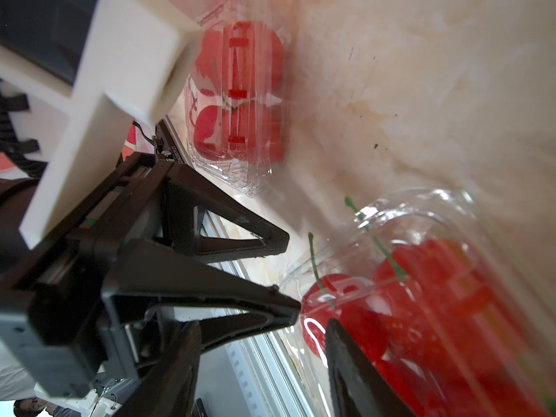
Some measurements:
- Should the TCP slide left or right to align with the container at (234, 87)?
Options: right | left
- left
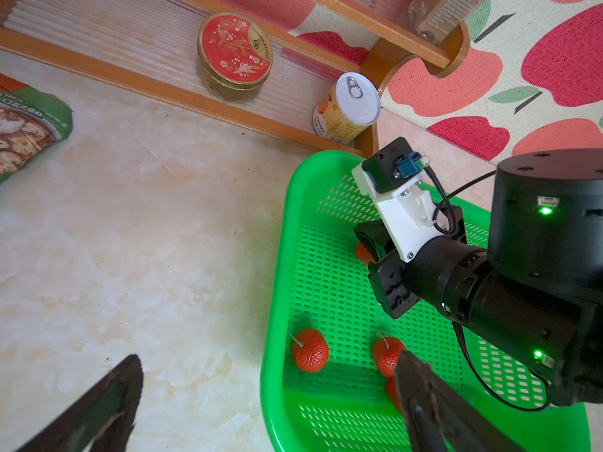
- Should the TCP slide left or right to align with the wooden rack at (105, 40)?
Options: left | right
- left
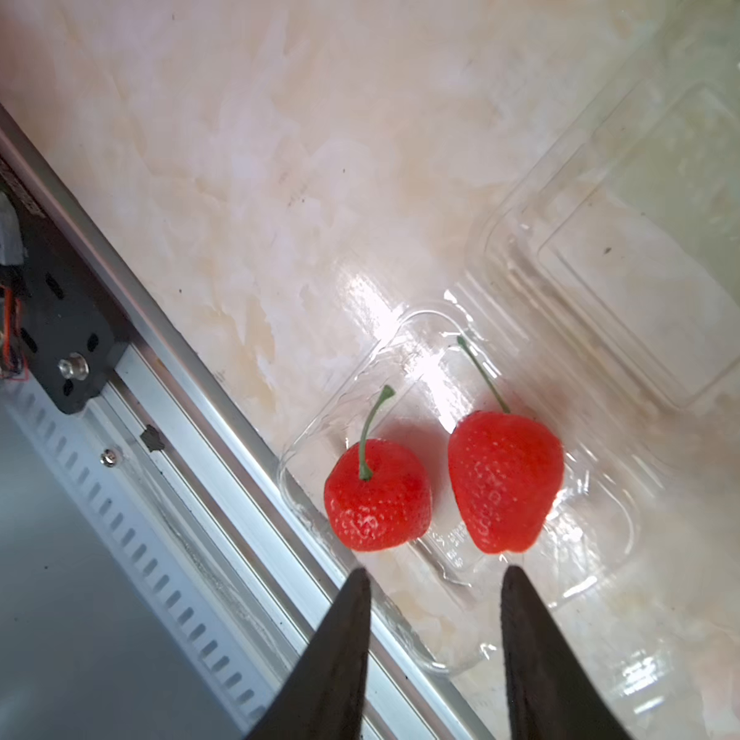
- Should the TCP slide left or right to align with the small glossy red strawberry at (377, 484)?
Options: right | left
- left
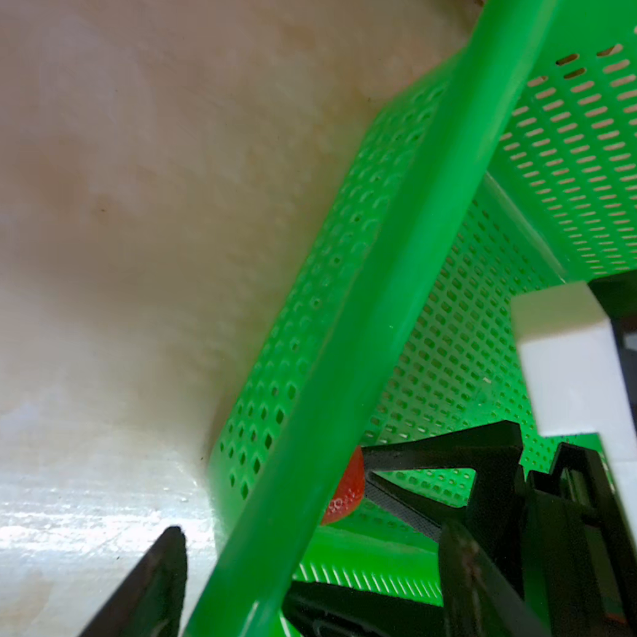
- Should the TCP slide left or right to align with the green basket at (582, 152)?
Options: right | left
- right
